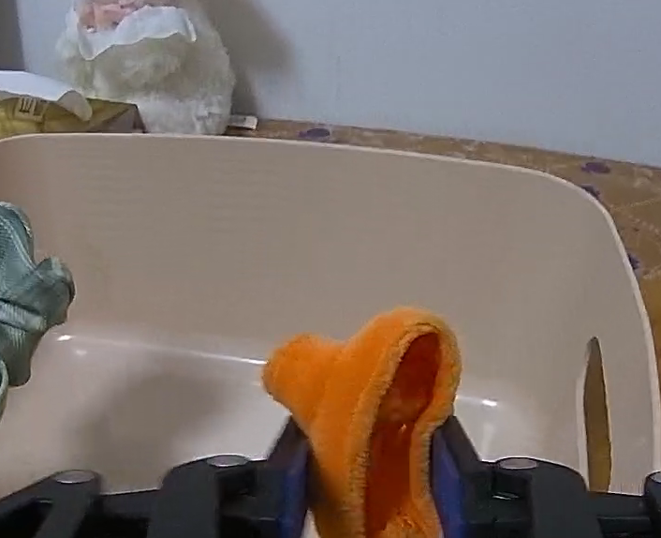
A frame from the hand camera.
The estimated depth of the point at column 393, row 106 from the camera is 62.0 centimeters.
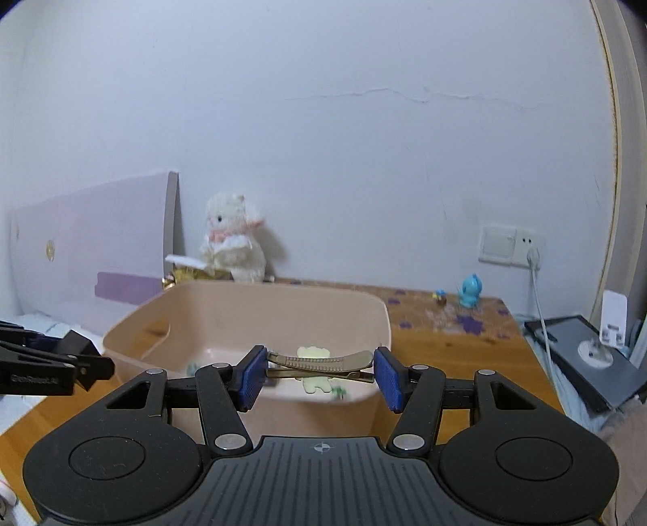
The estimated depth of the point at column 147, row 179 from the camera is 71.7 centimeters.
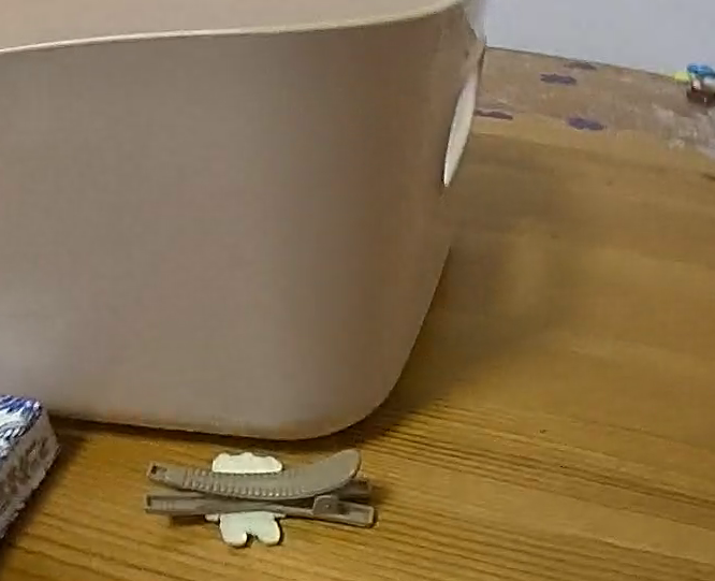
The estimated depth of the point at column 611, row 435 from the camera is 22.8 centimeters.
